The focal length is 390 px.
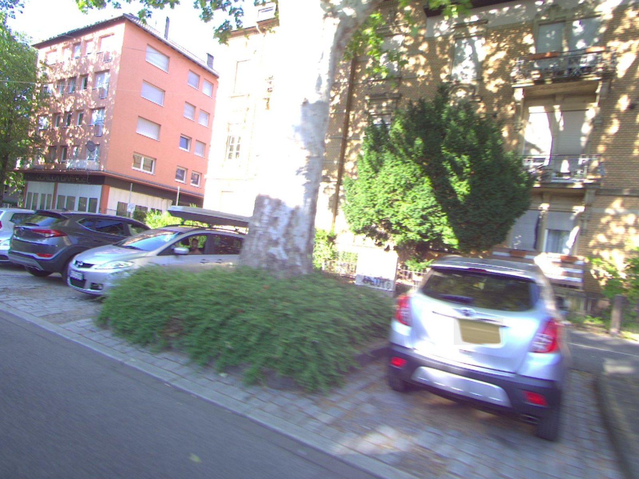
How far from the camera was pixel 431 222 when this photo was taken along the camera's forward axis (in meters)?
12.9

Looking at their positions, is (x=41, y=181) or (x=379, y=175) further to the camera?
(x=41, y=181)

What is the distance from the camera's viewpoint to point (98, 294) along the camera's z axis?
7.02 m

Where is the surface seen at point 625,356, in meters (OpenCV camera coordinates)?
(6.39, 2.35, 8.15)

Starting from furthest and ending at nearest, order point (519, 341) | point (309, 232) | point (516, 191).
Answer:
point (516, 191) → point (309, 232) → point (519, 341)

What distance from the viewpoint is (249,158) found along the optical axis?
22475mm

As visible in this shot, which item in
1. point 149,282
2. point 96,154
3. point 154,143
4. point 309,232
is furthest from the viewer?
point 154,143

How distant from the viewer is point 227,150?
23.7 meters

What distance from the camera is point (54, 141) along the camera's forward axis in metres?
34.3

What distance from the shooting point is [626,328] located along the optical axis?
1164 centimetres

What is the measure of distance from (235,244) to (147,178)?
27.0 metres

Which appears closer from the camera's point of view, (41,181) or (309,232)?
(309,232)

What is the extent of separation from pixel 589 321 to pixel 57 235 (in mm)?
14360

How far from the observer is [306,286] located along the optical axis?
5131 millimetres

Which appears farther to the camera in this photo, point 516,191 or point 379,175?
point 379,175

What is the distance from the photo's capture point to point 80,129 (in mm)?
32171

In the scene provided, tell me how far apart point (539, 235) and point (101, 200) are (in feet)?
96.6

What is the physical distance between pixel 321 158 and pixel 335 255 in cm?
882

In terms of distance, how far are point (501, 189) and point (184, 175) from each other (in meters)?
31.2

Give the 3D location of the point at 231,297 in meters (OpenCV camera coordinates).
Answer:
(-1.07, 0.68, 4.79)

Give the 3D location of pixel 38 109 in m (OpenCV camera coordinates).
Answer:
(-20.89, -9.26, 29.68)

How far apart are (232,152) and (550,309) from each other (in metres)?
23.0

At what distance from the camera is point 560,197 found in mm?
14443
